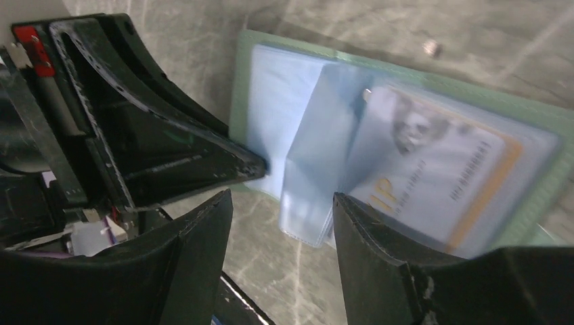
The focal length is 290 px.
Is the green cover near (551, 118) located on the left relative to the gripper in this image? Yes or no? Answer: no
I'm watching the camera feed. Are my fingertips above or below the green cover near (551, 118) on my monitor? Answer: below
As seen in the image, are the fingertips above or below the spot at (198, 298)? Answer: above
